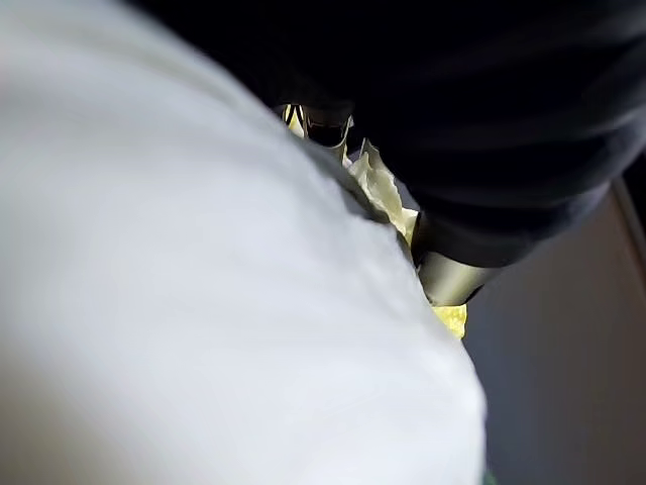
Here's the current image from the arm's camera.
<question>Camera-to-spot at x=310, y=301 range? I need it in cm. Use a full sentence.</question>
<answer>The range from the camera to the spot at x=310, y=301 is 6.4 cm.</answer>
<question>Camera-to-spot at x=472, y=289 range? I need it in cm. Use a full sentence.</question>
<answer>The range from the camera to the spot at x=472, y=289 is 9.2 cm.</answer>
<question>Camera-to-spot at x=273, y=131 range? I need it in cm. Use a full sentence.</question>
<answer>The range from the camera to the spot at x=273, y=131 is 7.1 cm.</answer>
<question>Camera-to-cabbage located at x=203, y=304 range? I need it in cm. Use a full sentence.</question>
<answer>The range from the camera to the cabbage located at x=203, y=304 is 5.4 cm.</answer>
